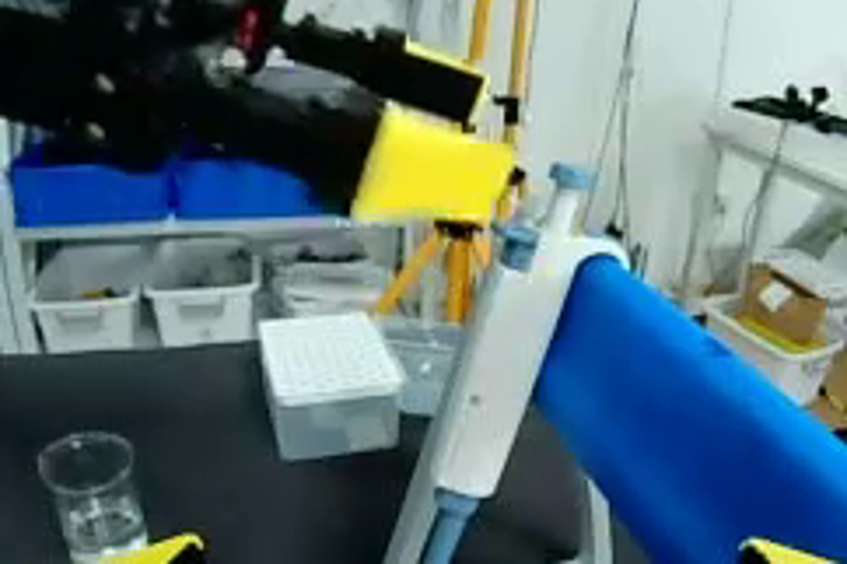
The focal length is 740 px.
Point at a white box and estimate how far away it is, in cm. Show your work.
Pixel: (327, 366)
Edge pixels: (266, 393), (401, 374)
Apparent span = √((401 - 266)² + (393 - 374)²) = 136 px
Physical span ≈ 11.0 cm
Depth = focal length · physical span / apparent span = 740 · 11.0 / 136 = 59.9 cm
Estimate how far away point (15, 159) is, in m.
1.601
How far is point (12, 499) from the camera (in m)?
0.478
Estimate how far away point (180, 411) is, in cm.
62.2
